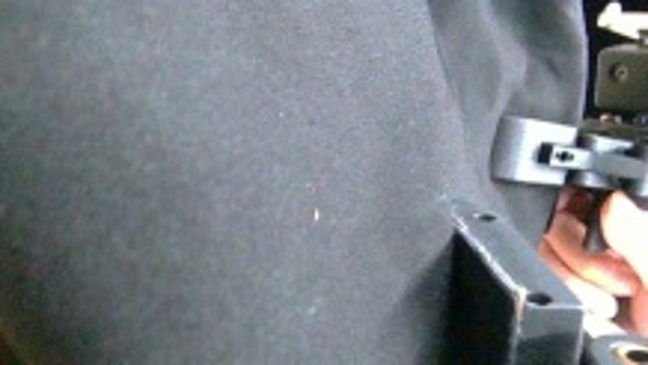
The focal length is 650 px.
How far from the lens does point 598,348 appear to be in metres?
0.072

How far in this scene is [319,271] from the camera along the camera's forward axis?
6.9 centimetres

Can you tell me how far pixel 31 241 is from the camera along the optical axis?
4.9 centimetres

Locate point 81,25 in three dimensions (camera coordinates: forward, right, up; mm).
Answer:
(49, -19, 12)

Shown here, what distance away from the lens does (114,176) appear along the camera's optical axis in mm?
51

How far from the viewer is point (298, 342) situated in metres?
0.065

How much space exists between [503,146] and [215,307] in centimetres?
21.8

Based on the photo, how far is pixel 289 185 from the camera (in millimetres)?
67

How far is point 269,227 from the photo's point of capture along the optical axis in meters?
0.063

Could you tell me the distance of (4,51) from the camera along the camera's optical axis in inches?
1.81

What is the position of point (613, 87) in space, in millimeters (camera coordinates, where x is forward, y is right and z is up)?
(331, 143, 47)

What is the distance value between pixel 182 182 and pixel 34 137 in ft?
0.042

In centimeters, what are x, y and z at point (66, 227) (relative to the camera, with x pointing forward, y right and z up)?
(4.9, -2.0, -0.3)

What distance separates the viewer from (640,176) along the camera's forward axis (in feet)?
0.908

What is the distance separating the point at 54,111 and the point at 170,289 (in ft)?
0.057
